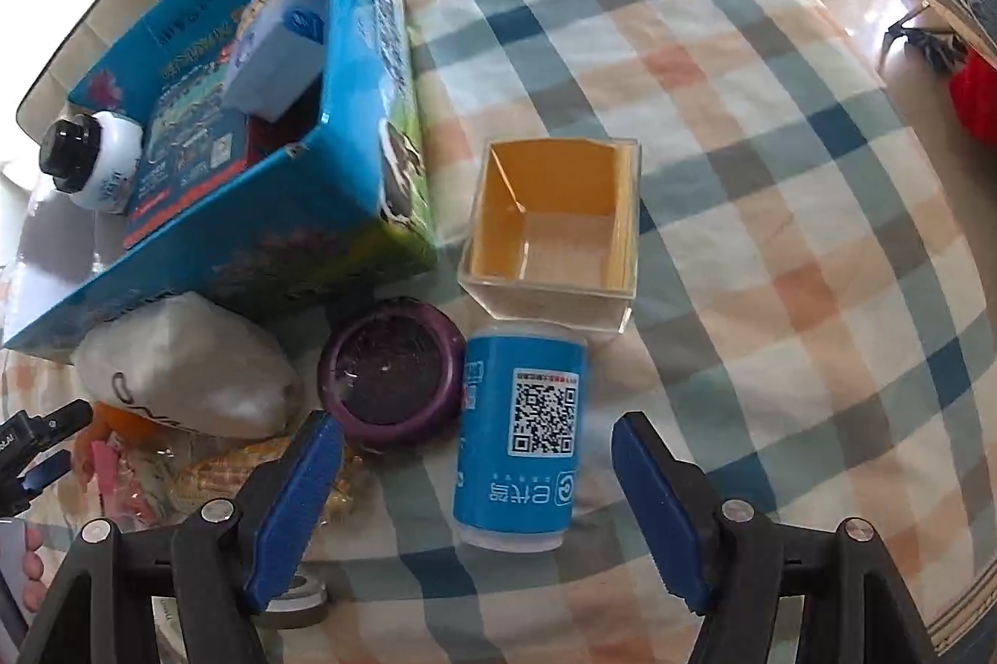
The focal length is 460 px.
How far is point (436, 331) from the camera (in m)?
0.203
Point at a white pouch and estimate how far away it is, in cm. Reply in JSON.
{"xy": [183, 363], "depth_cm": 16.7}
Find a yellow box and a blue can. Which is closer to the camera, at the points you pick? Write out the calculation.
Yellow box: at (555, 216), depth ≈ 22.3 cm
Blue can: at (522, 376), depth ≈ 16.3 cm
Compare the depths: 16.3 < 22.3
Answer: blue can
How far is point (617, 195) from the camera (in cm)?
15.9
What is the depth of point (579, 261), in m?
0.215
